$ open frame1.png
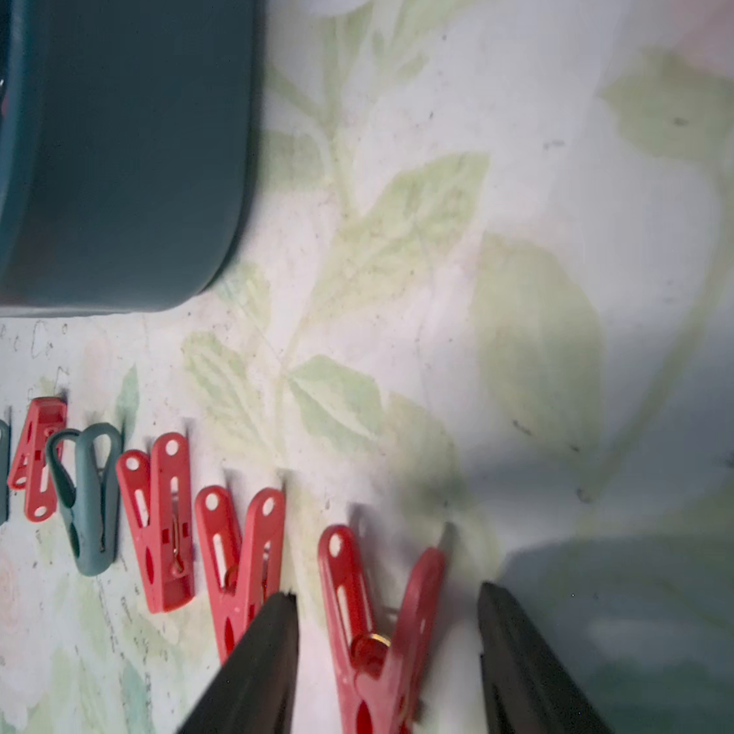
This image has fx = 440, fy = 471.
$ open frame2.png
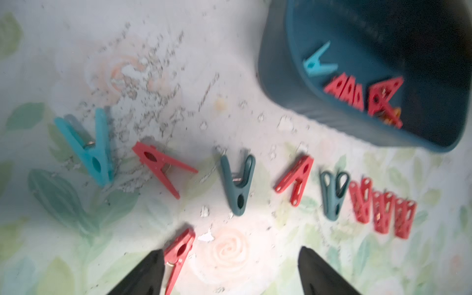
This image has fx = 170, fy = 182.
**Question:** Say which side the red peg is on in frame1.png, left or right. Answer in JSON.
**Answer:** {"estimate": "left"}

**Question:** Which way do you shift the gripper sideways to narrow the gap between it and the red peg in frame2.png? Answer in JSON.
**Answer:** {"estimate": "right"}

